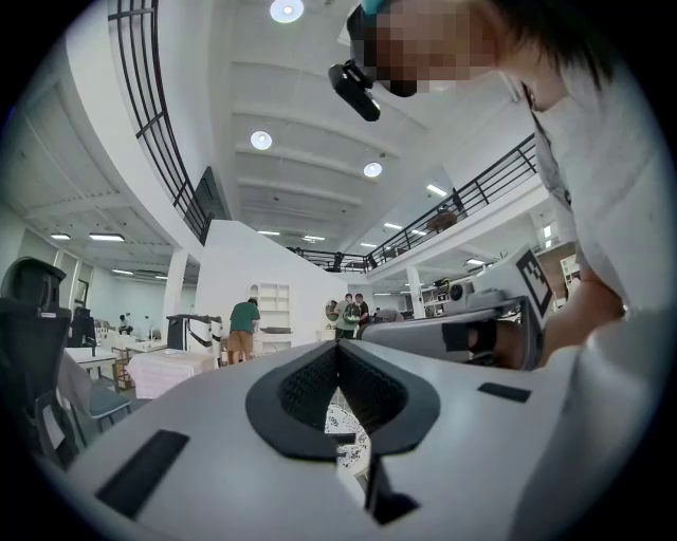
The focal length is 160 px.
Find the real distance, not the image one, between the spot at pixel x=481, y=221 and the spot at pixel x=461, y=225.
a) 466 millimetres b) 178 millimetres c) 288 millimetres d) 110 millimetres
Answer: a)
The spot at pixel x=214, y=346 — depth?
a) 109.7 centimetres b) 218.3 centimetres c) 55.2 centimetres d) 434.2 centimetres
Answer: b)
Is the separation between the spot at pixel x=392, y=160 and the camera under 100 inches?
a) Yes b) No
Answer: b)
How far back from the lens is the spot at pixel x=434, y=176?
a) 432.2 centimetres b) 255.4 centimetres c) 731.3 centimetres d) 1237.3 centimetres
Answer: a)
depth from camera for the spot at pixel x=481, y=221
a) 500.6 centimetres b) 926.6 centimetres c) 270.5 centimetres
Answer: c)
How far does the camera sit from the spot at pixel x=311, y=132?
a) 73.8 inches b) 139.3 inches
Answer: b)
